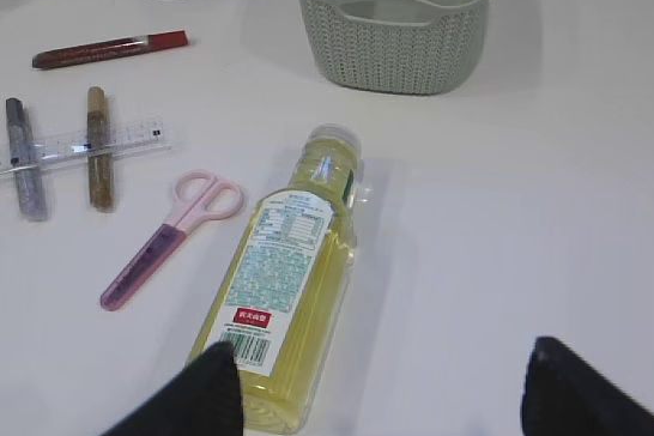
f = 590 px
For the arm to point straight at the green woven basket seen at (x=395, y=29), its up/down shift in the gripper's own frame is 0.030 meters up.
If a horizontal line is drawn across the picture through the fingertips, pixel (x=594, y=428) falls below it.
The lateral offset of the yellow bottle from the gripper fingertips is 0.046 meters left.
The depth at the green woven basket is 0.438 meters.
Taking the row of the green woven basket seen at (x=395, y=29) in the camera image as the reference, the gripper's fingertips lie below it.
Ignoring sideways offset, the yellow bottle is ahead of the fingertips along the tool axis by 0.179 meters.
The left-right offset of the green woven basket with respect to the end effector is 0.019 meters right.
